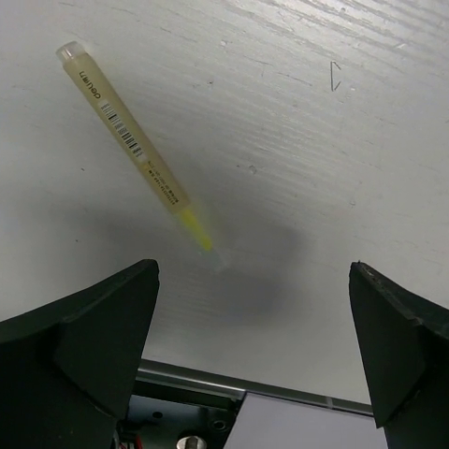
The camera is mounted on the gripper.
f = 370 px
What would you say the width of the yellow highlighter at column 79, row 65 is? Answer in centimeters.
1.1 cm
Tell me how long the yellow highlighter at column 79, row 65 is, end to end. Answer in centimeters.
10.7 cm
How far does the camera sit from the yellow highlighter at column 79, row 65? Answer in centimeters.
14.6 cm
